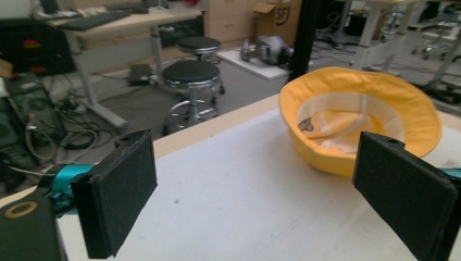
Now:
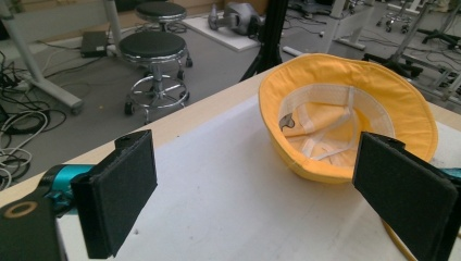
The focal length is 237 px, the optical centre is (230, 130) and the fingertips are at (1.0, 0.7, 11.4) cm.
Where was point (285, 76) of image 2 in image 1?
[303, 86]
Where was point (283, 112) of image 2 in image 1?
[302, 116]
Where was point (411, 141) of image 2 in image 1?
[417, 137]
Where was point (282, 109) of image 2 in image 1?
[301, 113]
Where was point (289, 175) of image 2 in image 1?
[307, 169]
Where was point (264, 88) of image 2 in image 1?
[284, 94]
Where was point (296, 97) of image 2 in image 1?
[314, 103]
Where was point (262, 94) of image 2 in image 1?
[282, 98]
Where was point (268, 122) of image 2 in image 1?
[287, 120]
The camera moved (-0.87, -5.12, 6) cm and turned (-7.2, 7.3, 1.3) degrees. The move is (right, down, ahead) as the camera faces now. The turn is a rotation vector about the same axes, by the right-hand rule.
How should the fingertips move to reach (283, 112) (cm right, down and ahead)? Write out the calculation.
In image 1: (302, 116)
Lens distortion: small
Without the rotation = (302, 116) rotated by (7.2, -7.3, -1.3) degrees = (270, 85)
Parallax in y = 85 − 112 = -27 px
Pixels from centre = 85 − 130 = -45 px
Depth = (focal length × move down − pixels from centre × move ahead) ÷ parallax = (237 × (-5.12) − (-45) × 6) ÷ (-27) = (-1213.44 − (-270)) ÷ (-27) = -943.44 ÷ (-27) = 34.9 cm
Right of the camera = (x − centre x) × depth ÷ focal length = (283 − 230) × 34.9 ÷ 237 = 7.8 cm
Down from the camera = (y − centre y) × depth ÷ focal length = (112 − 130) × 34.9 ÷ 237 = -2.7 cm
Offset = (right, down, depth) − fingertips = (7.8, -2.7, 34.9) − (1.0, 0.7, 11.4) = (6.8, -3.4, 23.5) cm
Between the fingers? no
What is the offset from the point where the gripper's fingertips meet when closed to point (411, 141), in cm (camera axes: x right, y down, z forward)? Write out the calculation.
In image 1: (417, 137)
Lens distortion: small
Without the rotation = (417, 137) rotated by (7.2, -7.3, -1.3) degrees = (373, 104)
Parallax in x = 373 − 411 = -38 px
Pixels from centre = 373 − 230 = 143 px
Depth = (focal length × move right − pixels from centre × move ahead) ÷ parallax = (237 × (-0.87) − 143 × 6) ÷ (-38) = (-206.19 − 858) ÷ (-38) = -1064.19 ÷ (-38) = 28.0 cm
Right of the camera ≈ 21.7 cm
Down from the camera ≈ 1.4 cm
Offset = (right, down, depth) − fingertips = (21.7, 1.4, 28.0) − (1.0, 0.7, 11.4) = (20.7, 0.7, 16.6) cm
Between the fingers? no
